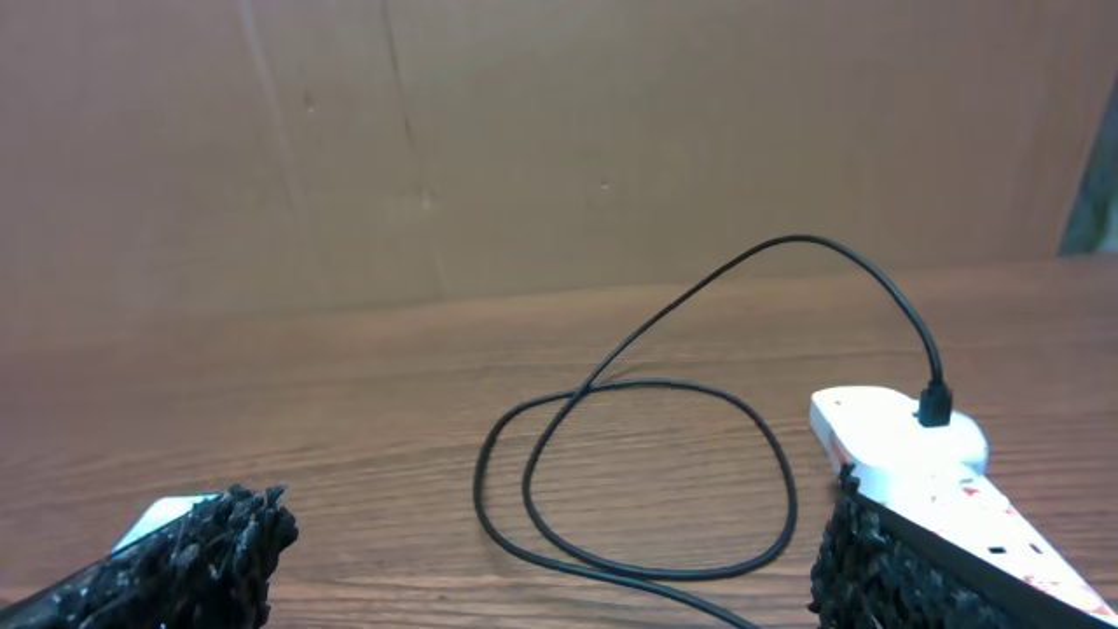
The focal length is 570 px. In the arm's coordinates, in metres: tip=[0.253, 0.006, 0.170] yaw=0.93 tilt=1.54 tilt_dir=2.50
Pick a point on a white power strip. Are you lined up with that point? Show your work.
White power strip: at (917, 463)
Going straight down, the gripper lands: below the image
Gap right in the image ≈ 0.167 m
Gap up in the image ≈ 0.146 m
Image right, in the arm's axes = (cos(yaw), sin(yaw)) = (cos(0.93), sin(0.93)) = (0.598, 0.802)
Image up, in the arm's axes = (-sin(yaw), cos(yaw)) = (-0.802, 0.598)
Move = gap right * image right + gap up * image up = 0.167 * (0.598, 0.802) + 0.146 * (-0.802, 0.598) = (-0.017, 0.221) m
New position = tip + move = (0.253, 0.006) + (-0.017, 0.221) = (0.236, 0.227) m
Distance to move = sqrt((-0.017)^2 + 0.221^2) = 0.222 m
Lined up (within 0.02 m)? 0.222 >= 0.02, so no
